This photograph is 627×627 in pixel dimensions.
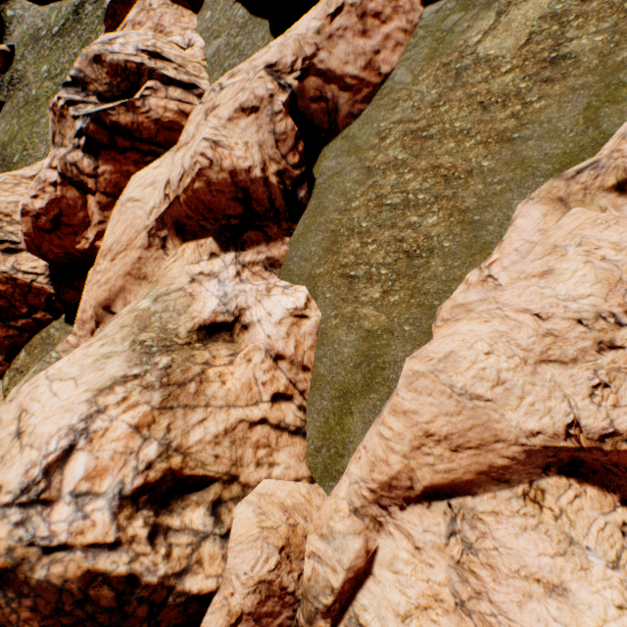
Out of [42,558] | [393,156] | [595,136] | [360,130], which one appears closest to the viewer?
[42,558]

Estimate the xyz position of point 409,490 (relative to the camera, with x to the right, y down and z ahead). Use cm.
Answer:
(221, 405, 719)

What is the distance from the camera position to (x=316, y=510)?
354 inches

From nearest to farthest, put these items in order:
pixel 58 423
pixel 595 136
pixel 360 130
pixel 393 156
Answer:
pixel 58 423
pixel 595 136
pixel 393 156
pixel 360 130

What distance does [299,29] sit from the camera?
1370 cm

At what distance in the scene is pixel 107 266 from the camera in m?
17.0

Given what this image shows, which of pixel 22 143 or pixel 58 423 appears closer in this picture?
pixel 58 423

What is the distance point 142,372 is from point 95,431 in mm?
1839

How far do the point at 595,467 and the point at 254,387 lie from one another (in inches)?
339

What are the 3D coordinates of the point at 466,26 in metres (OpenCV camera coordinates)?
(6.00, -11.22, 12.27)

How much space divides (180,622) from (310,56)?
768 inches

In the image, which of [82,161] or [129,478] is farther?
[82,161]

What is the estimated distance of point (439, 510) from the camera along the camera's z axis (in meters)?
6.82

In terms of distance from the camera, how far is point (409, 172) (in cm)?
1159

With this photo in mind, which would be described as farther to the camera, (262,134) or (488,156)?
(262,134)

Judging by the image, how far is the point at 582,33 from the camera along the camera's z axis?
9.92m

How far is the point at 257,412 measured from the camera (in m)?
10.1

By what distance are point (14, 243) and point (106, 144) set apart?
10928mm

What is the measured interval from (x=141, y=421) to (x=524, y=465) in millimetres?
9185

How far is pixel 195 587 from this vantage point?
24.5ft

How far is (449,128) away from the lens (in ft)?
37.3

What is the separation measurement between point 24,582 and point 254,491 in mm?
5202

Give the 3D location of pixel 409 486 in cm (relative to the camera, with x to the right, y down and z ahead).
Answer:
(219, 396, 718)
